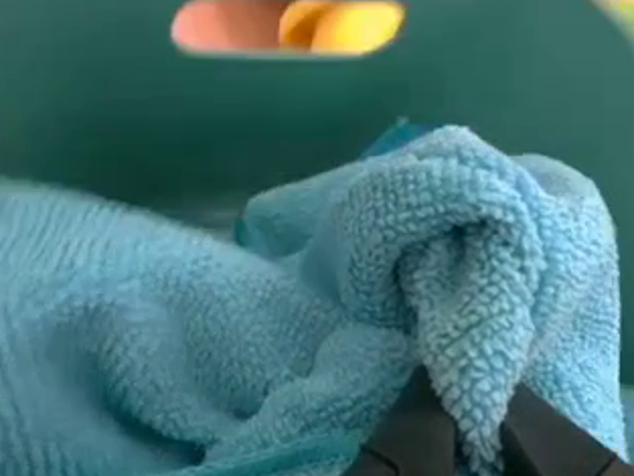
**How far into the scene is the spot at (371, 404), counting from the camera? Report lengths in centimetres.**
9.8 centimetres from the camera.

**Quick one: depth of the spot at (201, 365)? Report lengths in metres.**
About 0.120 metres from the camera.

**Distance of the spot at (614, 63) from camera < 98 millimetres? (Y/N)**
N

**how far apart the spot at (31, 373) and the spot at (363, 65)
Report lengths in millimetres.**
Roughly 113 millimetres in a straight line.

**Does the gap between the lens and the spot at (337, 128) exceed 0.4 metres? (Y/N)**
N

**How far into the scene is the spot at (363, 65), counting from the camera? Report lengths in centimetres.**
18.1 centimetres, roughly.

